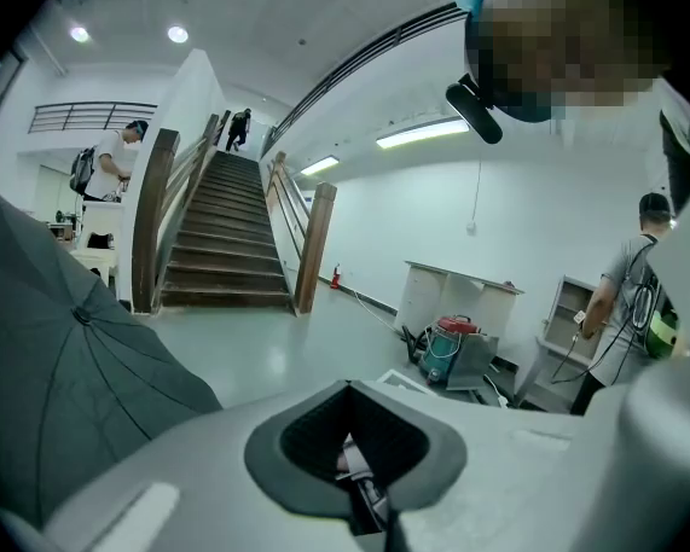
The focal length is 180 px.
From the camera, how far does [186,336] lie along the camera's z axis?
2.889 ft

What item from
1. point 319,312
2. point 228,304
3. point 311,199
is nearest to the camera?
point 228,304

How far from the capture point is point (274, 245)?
2.280 meters

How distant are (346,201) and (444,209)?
1908mm

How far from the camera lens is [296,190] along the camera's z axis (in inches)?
87.56

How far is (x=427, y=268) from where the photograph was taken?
161.2 centimetres

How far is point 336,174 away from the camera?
3714 mm

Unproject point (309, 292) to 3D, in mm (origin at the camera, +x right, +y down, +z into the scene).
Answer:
(-342, 164, 1766)

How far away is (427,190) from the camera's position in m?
2.195

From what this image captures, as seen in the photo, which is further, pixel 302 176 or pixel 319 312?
pixel 302 176

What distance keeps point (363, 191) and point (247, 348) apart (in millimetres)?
2977

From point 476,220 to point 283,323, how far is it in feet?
7.216

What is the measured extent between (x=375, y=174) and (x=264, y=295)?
2.599 meters

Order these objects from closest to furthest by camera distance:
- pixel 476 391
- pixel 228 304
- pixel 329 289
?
pixel 476 391, pixel 228 304, pixel 329 289

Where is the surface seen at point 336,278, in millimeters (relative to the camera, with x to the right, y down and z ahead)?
(-150, 42, 3262)

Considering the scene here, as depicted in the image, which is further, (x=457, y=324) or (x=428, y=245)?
(x=428, y=245)

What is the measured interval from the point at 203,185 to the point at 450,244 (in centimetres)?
361.1

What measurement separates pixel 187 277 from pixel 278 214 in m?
3.190

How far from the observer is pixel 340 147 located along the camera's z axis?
2.966 meters

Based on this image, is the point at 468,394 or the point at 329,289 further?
the point at 329,289

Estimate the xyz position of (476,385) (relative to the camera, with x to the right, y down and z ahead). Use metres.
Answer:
(0.833, 0.677, 0.886)

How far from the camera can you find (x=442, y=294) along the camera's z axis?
1878 mm

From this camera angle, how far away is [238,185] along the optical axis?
9.596 feet
